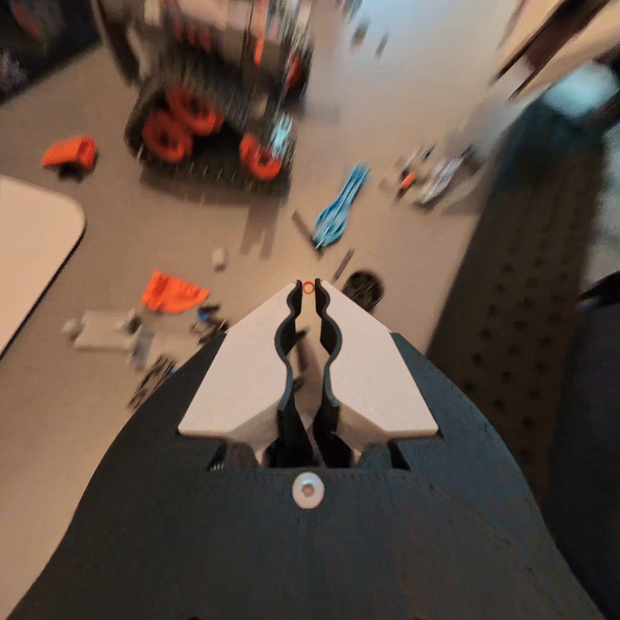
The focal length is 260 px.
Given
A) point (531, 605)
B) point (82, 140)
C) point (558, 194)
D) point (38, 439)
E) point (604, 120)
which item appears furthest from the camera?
point (604, 120)

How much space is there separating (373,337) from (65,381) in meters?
0.206

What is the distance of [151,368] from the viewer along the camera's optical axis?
175mm

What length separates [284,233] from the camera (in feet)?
0.738

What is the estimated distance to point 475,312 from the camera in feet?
0.657

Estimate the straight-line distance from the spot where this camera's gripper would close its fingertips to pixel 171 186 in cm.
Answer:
16.8

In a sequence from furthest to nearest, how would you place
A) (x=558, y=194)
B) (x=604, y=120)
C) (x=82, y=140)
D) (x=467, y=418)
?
1. (x=604, y=120)
2. (x=558, y=194)
3. (x=82, y=140)
4. (x=467, y=418)

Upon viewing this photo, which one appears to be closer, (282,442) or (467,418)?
(467,418)

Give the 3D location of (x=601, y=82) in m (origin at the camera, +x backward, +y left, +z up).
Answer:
(-0.331, -0.371, 0.290)

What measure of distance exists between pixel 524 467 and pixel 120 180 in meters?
0.374

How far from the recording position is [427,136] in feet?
0.904

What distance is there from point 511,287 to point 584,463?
0.127m

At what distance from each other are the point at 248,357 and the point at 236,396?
0.015 m

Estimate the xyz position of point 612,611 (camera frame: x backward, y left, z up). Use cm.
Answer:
(-13.8, -16.0, -15.9)

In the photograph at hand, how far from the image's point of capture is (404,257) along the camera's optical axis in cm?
23.1

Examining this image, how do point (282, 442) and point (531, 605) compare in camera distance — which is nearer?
point (531, 605)

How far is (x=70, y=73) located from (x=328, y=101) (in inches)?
9.82

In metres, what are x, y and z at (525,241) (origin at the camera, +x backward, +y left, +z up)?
(-0.225, -0.186, 0.060)

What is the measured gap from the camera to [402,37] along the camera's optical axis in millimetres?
317

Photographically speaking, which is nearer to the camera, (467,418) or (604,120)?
(467,418)

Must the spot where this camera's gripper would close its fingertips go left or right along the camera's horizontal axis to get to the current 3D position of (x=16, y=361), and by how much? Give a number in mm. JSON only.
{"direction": "left", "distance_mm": 196}

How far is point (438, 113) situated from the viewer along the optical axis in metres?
0.287

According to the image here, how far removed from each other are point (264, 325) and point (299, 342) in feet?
0.336

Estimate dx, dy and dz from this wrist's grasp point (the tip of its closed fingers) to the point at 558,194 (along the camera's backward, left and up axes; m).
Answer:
(-0.093, -0.234, 0.094)

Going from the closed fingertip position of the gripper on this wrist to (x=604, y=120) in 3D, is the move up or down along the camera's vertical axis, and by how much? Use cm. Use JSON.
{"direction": "up", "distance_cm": 21.0}

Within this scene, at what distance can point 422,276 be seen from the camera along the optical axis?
0.228m

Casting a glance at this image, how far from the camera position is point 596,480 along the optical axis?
0.533 ft
